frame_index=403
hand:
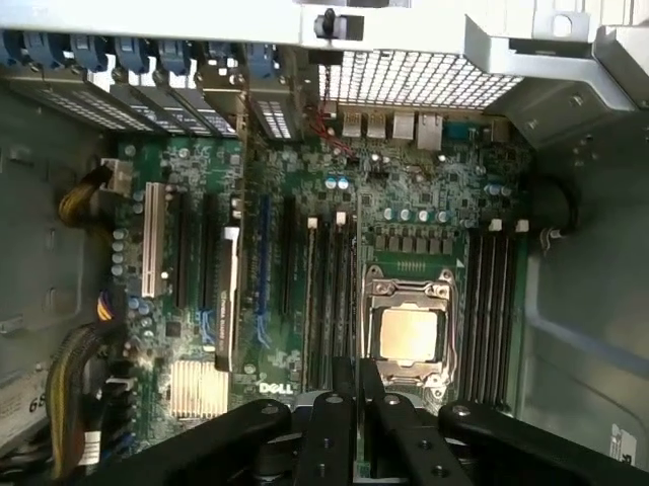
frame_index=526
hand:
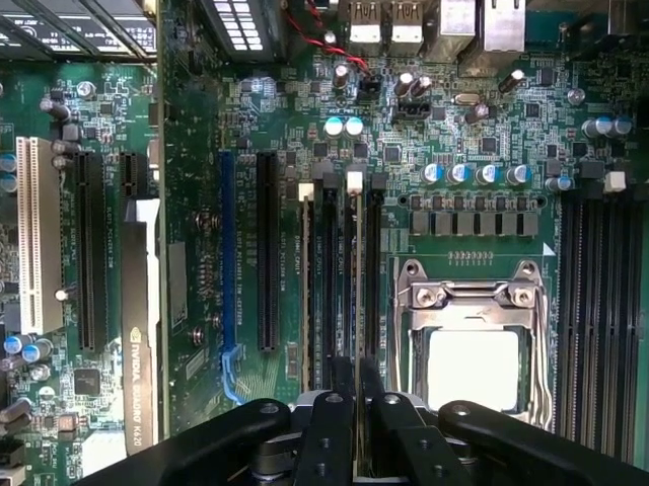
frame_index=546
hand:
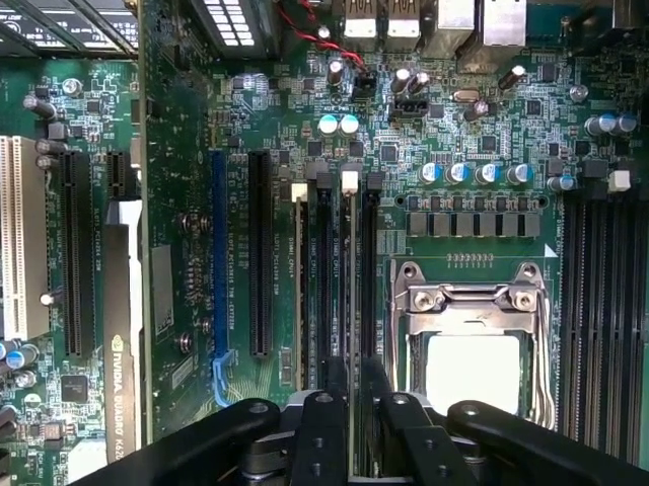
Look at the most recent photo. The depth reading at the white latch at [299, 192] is 161 mm.
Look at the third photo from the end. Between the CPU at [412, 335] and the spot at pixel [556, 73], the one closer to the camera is the spot at pixel [556, 73].
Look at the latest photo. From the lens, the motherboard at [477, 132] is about 181 mm away.
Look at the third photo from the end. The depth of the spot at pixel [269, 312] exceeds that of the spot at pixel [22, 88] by 104 mm.
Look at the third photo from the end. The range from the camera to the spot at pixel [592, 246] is 240 mm.
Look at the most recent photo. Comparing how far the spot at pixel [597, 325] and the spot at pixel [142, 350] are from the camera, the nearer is the spot at pixel [142, 350].
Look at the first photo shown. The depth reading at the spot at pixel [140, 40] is 183 mm.
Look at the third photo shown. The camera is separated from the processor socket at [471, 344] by 179 mm.
